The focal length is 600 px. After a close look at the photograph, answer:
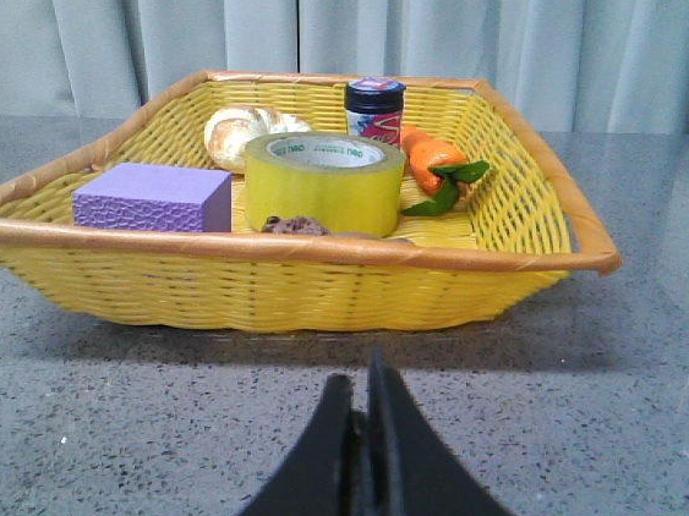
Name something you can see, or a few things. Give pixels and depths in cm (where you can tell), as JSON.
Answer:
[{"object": "purple sponge block", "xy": [152, 196], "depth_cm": 28.1}, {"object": "yellow-green tape roll", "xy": [324, 182], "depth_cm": 37.1}, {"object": "toy carrot", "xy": [432, 160], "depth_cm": 46.0}, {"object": "bread roll", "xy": [238, 135]}, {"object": "yellow basket", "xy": [284, 279], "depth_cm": 26.0}, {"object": "dark jar", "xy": [372, 109], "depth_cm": 47.0}]

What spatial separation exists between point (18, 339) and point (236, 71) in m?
0.364

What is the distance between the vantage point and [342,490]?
75 mm

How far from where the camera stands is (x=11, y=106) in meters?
0.774

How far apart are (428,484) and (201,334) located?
0.247 meters

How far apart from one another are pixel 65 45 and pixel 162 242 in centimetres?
60.2

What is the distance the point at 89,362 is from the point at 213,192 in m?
0.098

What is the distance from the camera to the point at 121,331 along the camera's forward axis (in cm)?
31.0

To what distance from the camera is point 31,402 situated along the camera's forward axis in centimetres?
25.9

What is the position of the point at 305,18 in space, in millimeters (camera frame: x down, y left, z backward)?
(-278, 45, -703)

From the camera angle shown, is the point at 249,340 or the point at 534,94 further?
the point at 534,94

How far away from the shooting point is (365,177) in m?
0.377

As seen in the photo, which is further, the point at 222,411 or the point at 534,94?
the point at 534,94

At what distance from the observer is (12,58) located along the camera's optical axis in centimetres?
74.4

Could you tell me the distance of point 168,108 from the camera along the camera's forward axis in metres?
0.509

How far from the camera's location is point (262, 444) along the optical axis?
0.773 ft

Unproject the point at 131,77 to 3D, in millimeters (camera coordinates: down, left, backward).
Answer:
(-222, 261, -747)
